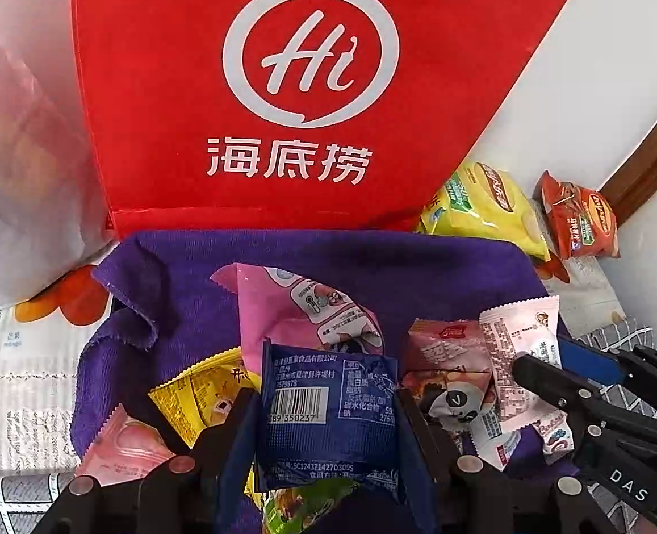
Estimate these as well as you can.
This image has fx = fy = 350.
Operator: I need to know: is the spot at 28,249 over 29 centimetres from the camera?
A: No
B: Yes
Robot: A
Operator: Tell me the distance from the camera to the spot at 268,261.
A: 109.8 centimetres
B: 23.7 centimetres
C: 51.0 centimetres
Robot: B
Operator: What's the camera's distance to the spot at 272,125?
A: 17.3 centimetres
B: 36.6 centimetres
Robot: A
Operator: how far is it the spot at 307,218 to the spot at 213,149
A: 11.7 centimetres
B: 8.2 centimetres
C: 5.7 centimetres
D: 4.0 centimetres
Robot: B
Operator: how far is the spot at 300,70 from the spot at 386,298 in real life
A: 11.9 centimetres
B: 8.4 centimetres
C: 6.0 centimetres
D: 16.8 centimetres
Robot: D
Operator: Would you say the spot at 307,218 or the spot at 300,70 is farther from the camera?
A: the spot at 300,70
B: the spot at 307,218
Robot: B
